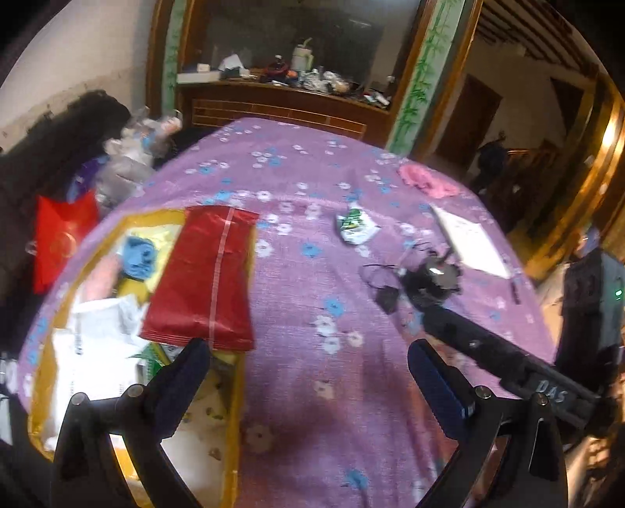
Estimate the true distance between the red packet at (x=203, y=279) and the yellow box at (x=234, y=395). Use metres.
0.088
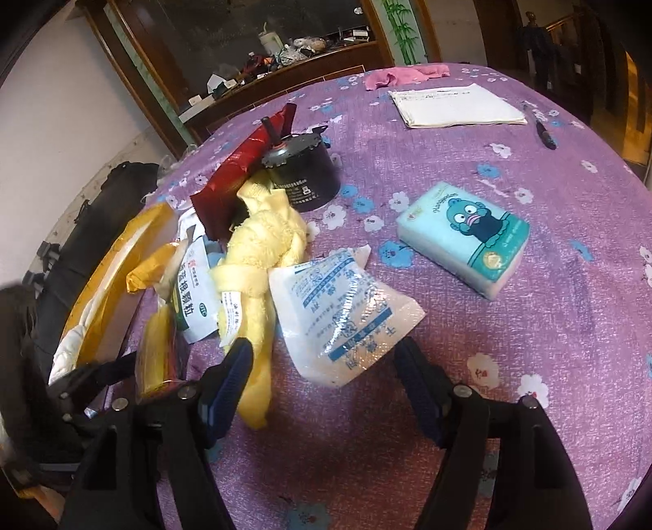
Estimate the true distance between the blue-printed pouch at (x=342, y=314) and the point at (x=291, y=101). Use metres.
0.649
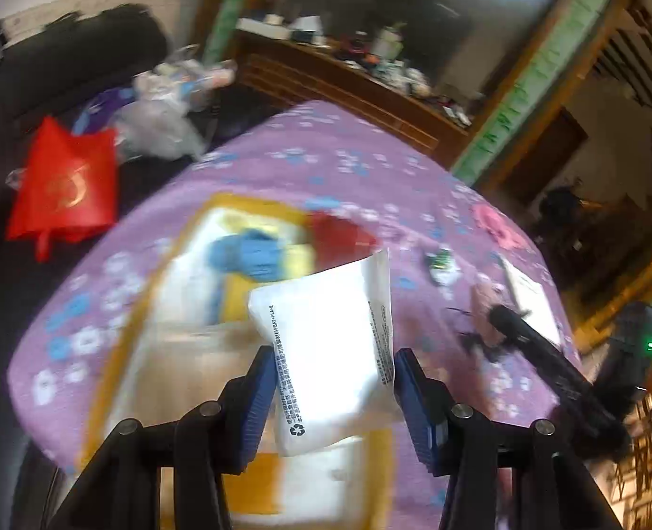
Estimate the true distance between the white plastic pouch at (x=330, y=353) and the point at (x=531, y=70). Use metres.
1.618
